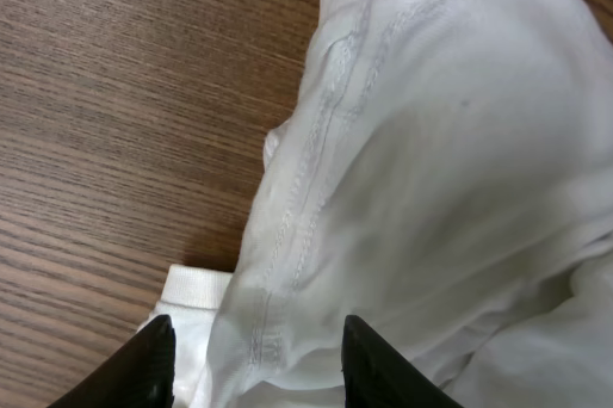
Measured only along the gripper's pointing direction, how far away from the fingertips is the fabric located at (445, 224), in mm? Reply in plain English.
The fingertips would draw even with the fabric located at (445, 224) after a forward move of 50 mm.
